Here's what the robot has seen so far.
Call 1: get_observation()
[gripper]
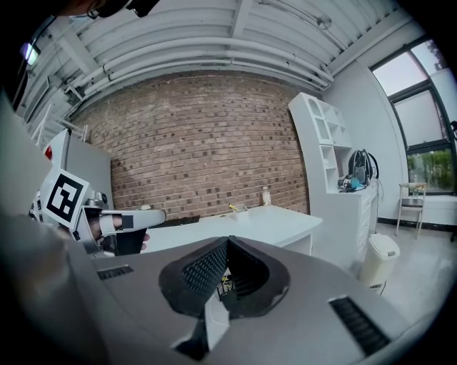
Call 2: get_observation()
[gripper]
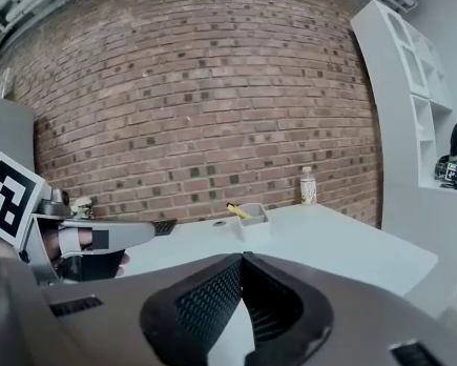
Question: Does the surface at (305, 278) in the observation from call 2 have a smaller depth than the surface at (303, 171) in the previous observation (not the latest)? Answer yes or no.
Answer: Yes.

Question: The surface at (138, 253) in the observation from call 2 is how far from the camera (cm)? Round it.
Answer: Approx. 49 centimetres.

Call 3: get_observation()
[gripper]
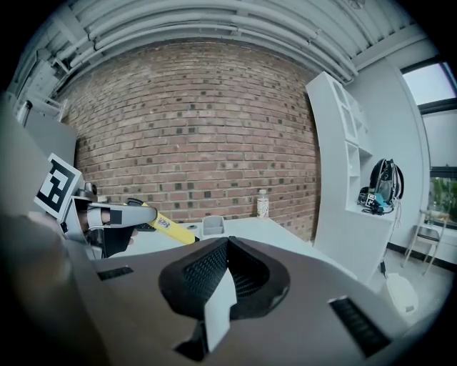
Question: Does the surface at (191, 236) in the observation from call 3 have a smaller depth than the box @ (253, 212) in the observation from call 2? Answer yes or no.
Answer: Yes.

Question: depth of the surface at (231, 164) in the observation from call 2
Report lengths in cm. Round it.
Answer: Approx. 72 centimetres.

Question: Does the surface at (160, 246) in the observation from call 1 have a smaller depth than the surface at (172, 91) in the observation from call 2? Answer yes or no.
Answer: Yes.

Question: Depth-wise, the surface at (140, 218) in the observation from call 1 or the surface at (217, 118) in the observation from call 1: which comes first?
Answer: The surface at (140, 218) in the observation from call 1.

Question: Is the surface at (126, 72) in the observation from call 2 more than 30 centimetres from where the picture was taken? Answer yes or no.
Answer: Yes.

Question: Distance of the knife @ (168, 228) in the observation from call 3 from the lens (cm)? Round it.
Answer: Approx. 17 centimetres.

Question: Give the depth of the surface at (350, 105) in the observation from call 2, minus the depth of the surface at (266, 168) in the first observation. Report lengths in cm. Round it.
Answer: -35 centimetres.

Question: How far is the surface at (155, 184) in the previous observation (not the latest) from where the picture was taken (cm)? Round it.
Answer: Approx. 71 centimetres.

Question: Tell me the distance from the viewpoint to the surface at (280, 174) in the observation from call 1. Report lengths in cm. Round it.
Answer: Approx. 110 centimetres.

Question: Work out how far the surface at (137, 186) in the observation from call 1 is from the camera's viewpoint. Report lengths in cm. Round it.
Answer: Approx. 83 centimetres.

